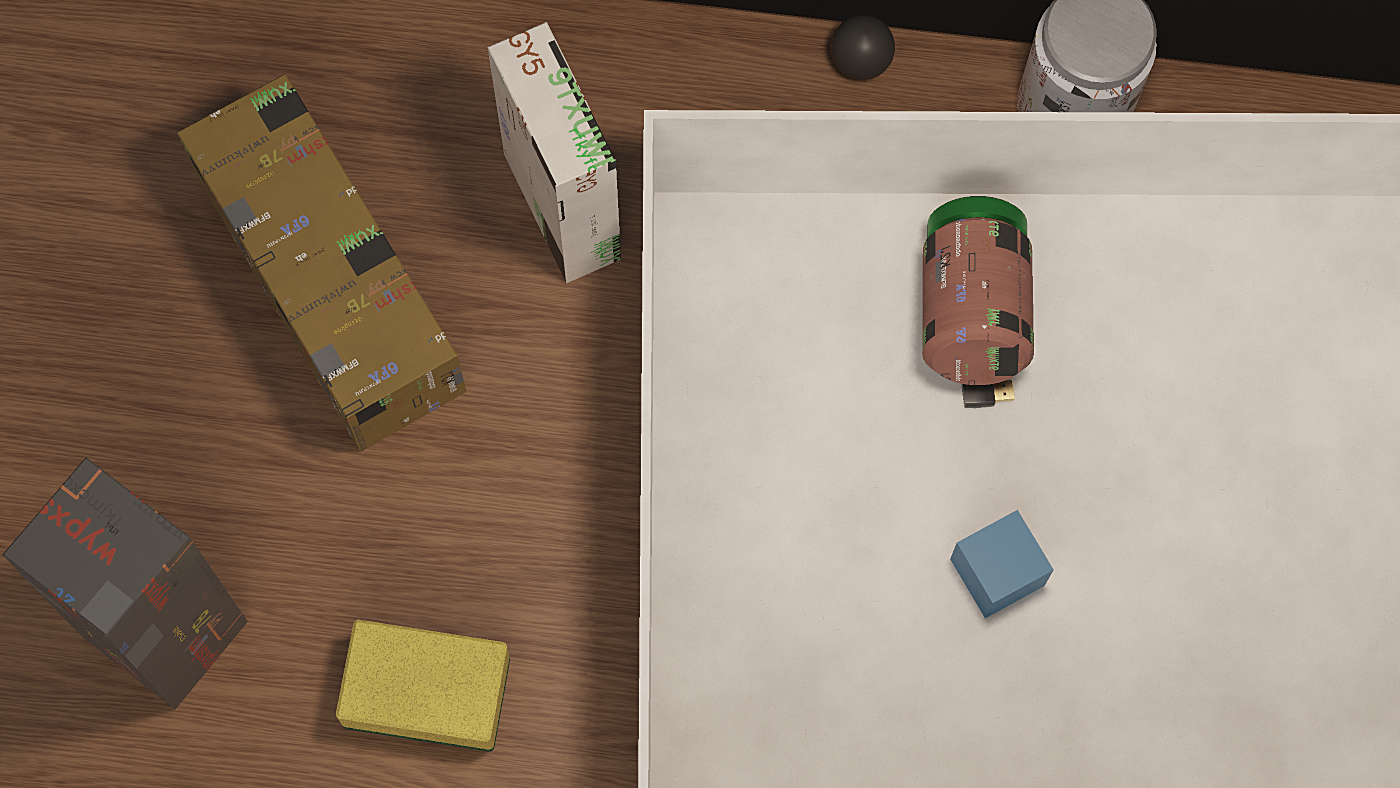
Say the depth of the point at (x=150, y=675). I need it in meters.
The image puts the point at (x=150, y=675) at a depth of 1.53 metres.
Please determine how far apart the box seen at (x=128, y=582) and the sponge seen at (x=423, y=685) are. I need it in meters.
The estimated distance from the sponge seen at (x=423, y=685) to the box seen at (x=128, y=582) is 0.22 metres.
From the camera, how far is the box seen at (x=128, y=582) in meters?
Looking through the camera, the box seen at (x=128, y=582) is about 1.42 metres away.
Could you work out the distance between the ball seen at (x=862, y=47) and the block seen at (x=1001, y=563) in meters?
The real-world distance between the ball seen at (x=862, y=47) and the block seen at (x=1001, y=563) is approximately 0.33 metres.
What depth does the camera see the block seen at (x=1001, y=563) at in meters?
The block seen at (x=1001, y=563) is at a depth of 1.60 metres.
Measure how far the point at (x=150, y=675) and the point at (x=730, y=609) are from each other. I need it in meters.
A string stretched from the point at (x=150, y=675) to the point at (x=730, y=609) would measure 0.34 metres.
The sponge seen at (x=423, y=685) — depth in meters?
From the viewpoint of this photo, the sponge seen at (x=423, y=685) is 1.58 metres away.
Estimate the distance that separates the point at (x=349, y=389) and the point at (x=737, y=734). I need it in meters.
As the crow flies, the point at (x=349, y=389) to the point at (x=737, y=734) is 0.30 metres.
